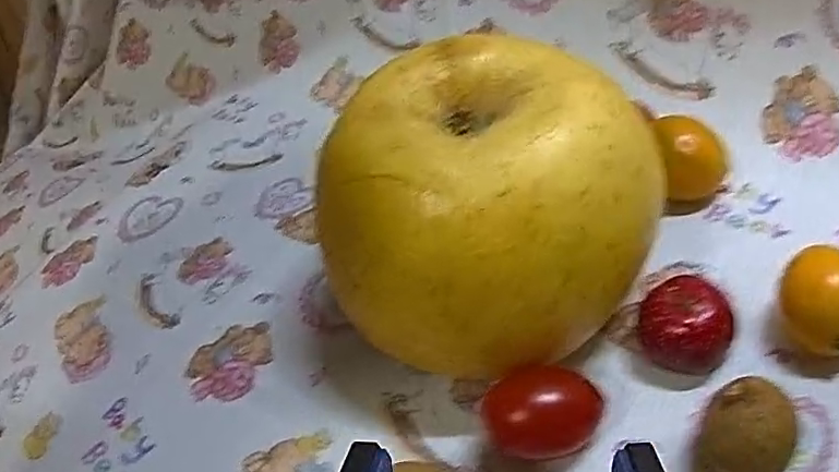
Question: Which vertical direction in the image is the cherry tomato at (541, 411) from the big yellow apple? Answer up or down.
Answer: down

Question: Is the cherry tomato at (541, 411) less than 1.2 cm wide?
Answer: no

